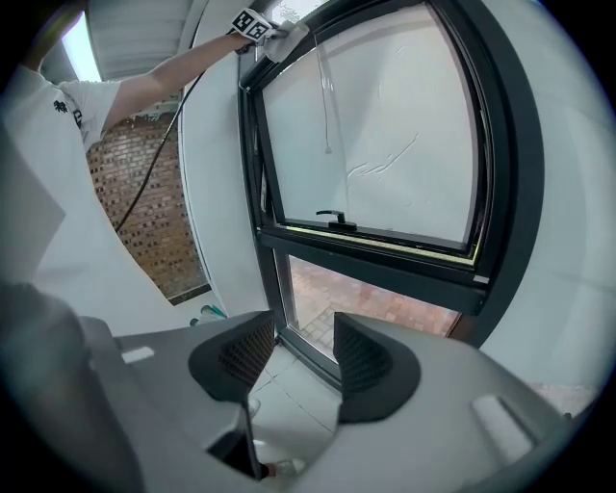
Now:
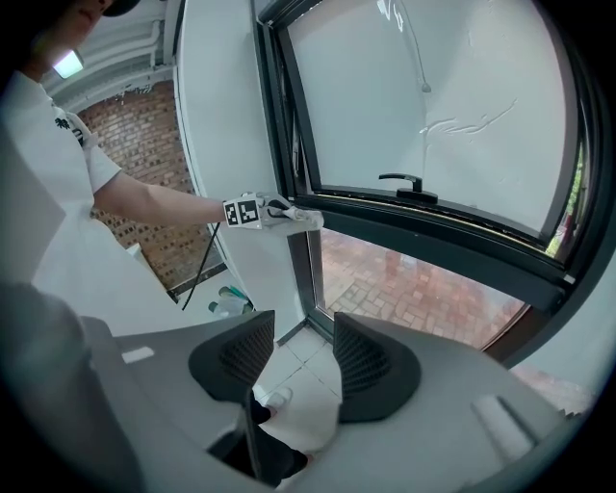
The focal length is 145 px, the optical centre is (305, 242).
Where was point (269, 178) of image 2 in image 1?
[243, 212]
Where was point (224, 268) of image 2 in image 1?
[208, 288]
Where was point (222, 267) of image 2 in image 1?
[206, 287]
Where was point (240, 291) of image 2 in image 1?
[220, 310]
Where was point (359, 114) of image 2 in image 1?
[304, 166]
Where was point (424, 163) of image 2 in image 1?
[348, 200]
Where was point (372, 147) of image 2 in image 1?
[314, 190]
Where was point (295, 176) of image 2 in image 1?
[262, 211]
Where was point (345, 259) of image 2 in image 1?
[323, 284]
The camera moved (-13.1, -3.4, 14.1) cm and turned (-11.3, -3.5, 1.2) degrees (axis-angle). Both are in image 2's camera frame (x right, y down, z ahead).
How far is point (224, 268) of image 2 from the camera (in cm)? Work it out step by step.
Match in image 1: (208, 288)
Lens distortion: too large to triangulate
Estimated depth ≈ 165.7 cm
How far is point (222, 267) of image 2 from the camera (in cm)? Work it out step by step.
Match in image 1: (206, 287)
Lens distortion: too large to triangulate
Estimated depth ≈ 163.8 cm
